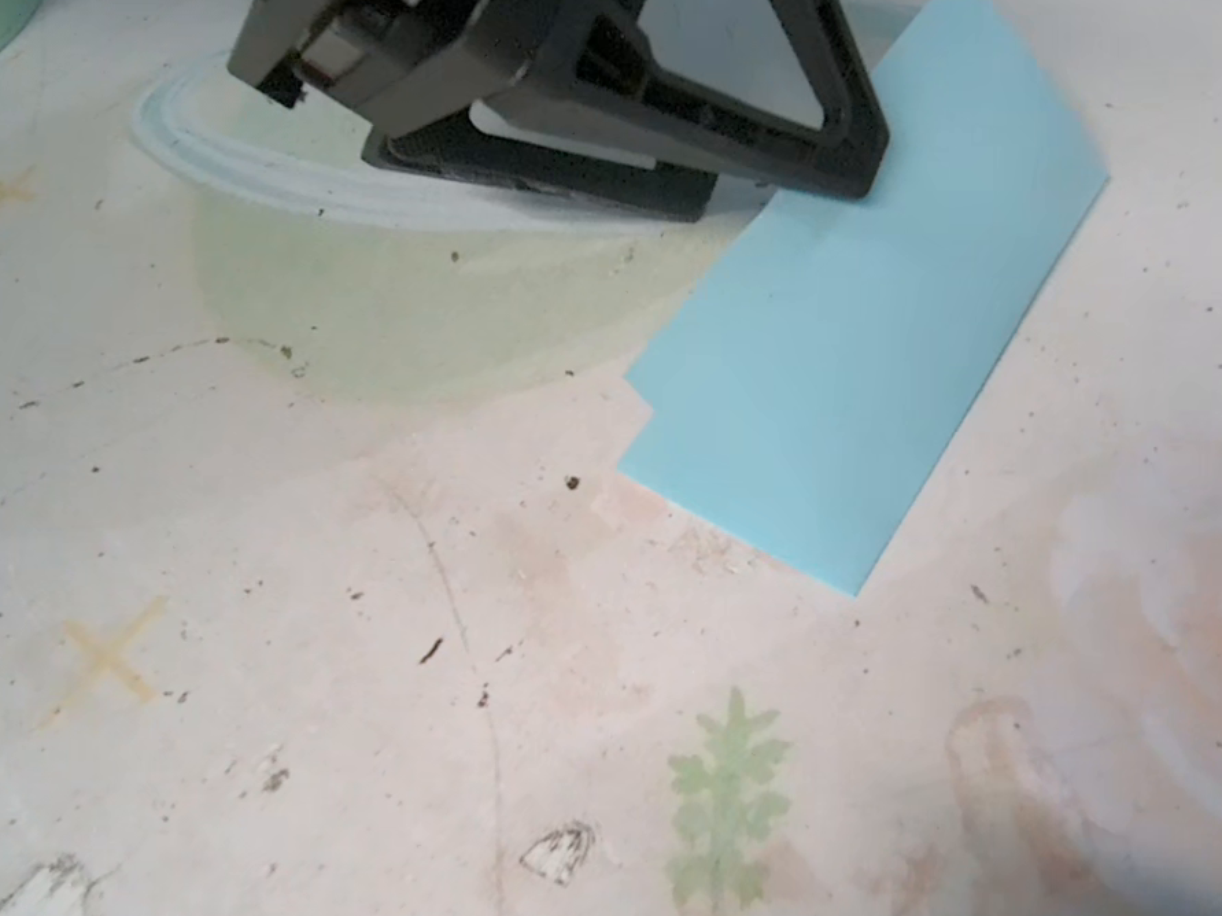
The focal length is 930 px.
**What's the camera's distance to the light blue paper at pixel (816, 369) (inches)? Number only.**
7.6

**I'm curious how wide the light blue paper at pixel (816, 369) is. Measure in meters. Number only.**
0.059

